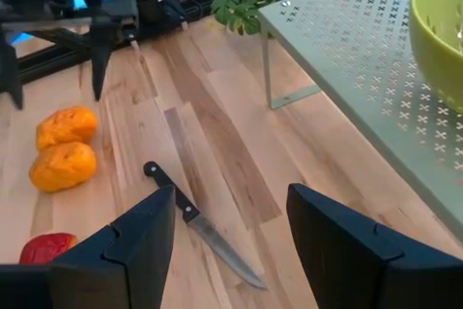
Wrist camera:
### Suppose one were moved onto the camera's line of sight to the other, both keeping their distances. Which of the green colander at x=460, y=4 or the knife at x=195, y=219 would be blocked?
the knife

### Suppose a fan blew on the green colander at x=460, y=4 from the side that faces the centre of the picture. Which way would it get pushed, left or right?
right

### If the arm swaps the places of the green colander at x=460, y=4 and the knife at x=195, y=219, which way does the knife at x=195, y=219 travel in the image, right or left?
right

### Someone ordered these by distance from the lens, farthest first: the knife at x=195, y=219, then the green colander at x=460, y=4. Is that wrong or correct?
correct

